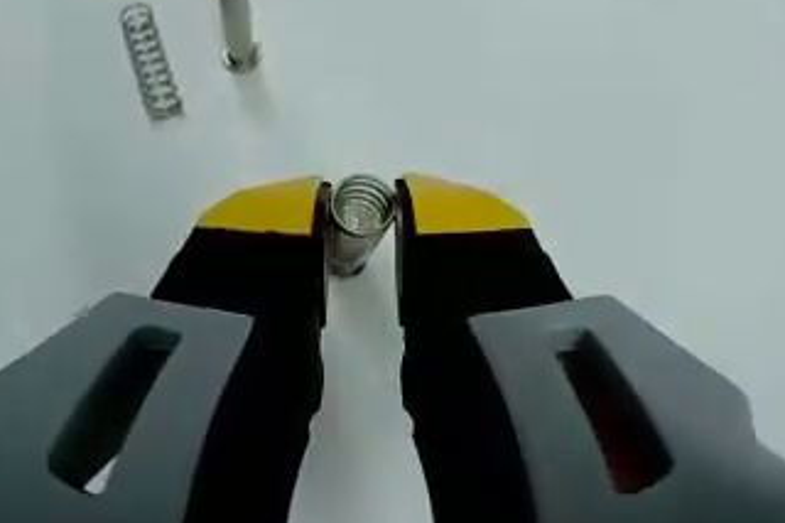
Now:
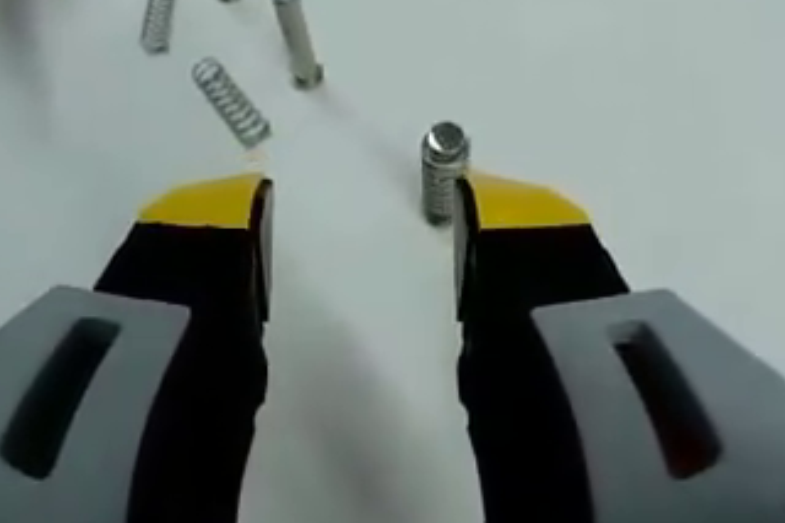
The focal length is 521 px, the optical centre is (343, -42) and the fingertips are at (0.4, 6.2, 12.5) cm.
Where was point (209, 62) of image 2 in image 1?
[142, 9]
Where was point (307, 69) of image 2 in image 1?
[243, 49]
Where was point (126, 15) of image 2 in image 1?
out of view
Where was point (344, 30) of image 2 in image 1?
[296, 5]
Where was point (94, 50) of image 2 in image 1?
out of view
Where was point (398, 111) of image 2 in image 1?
[327, 123]
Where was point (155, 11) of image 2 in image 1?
out of view
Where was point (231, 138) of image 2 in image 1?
[141, 103]
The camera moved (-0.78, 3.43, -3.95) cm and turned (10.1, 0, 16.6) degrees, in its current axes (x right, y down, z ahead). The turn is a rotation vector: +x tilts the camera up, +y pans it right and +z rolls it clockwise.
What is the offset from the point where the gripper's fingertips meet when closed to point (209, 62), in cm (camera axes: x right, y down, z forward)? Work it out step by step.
Match in image 1: (142, 9)
Lens distortion: small
Without the rotation = (142, 9) rotated by (-10.1, 0, -16.6) degrees = (171, 162)
Shift in y = 162 − 62 = 100 px
Pixels from centre = 162 − (-42) = 204 px
Depth = (focal length × move down − pixels from centre × move ahead) ÷ shift = (521 × 3.43 − 204 × (-3.95)) ÷ 100 = (1787.03 − (-805.8)) ÷ 100 = 2592.83 ÷ 100 = 25.9 cm
Right of the camera ≈ -6.9 cm
Down from the camera ≈ 5.4 cm
Offset = (right, down, depth) − fingertips = (-6.9, 5.4, 25.9) − (0.4, 6.2, 12.5) = (-7.3, -0.8, 13.4) cm
Would the fingertips close on that exact spot? no
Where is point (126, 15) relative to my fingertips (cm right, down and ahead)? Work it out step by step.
Match in image 1: out of view, so can't triangulate
Depth ≈ 31.1 cm
Right of the camera ≈ -13.8 cm
Down from the camera ≈ 3.7 cm
Offset = (right, down, depth) − fingertips = (-13.8, 3.7, 31.1) − (0.4, 6.2, 12.5) = (-14.2, -2.5, 18.6) cm
Would the fingertips close on that exact spot? no
